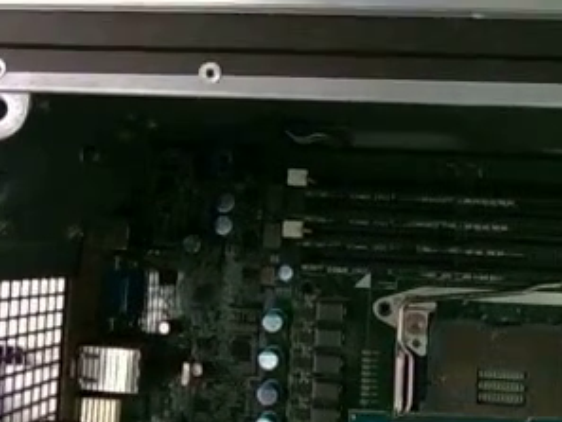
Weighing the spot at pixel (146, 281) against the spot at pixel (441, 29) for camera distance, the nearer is the spot at pixel (441, 29).
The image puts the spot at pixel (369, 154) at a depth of 304mm.
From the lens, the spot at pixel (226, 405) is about 311mm away.
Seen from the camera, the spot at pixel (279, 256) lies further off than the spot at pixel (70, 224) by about 62mm.
